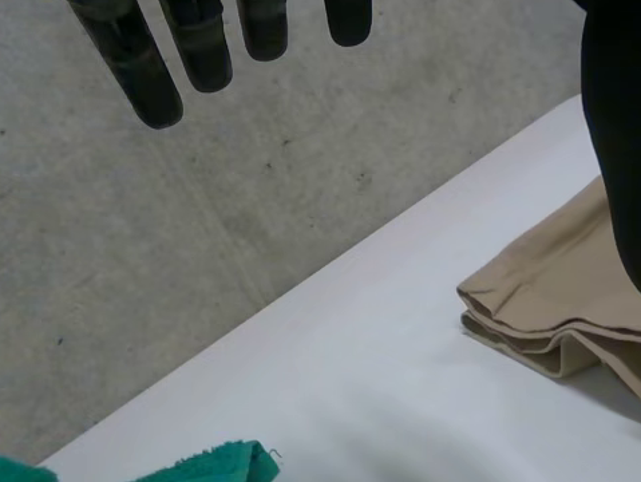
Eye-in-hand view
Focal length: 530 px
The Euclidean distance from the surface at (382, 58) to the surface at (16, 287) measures 540 mm.
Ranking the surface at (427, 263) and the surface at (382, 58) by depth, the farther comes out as the surface at (382, 58).
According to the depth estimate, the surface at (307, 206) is 706 mm from the camera.
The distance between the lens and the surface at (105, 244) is 612 mm.
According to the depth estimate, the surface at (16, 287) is 579 mm from the camera.
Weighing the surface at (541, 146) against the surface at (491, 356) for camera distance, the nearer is the surface at (491, 356).
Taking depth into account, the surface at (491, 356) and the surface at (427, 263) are 199 mm apart.
